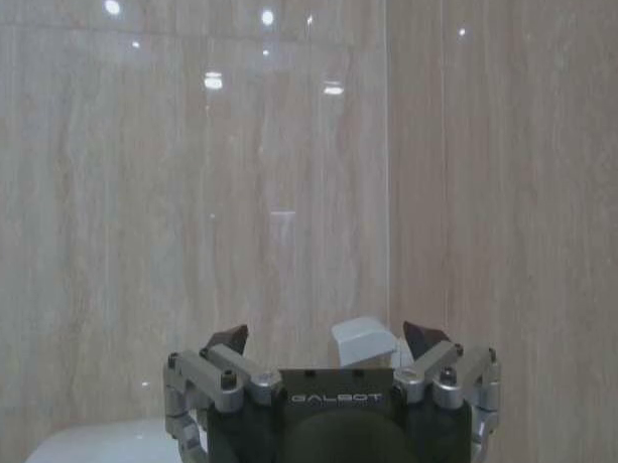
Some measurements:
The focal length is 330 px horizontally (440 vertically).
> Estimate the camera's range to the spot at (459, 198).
46.5 cm
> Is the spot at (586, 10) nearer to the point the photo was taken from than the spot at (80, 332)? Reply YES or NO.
YES
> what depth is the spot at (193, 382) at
14.1 cm
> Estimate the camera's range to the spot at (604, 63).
26.4 cm
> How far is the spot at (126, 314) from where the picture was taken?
68.2 cm
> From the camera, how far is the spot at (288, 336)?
71.7 cm
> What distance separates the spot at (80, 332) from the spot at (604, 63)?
85.6 cm
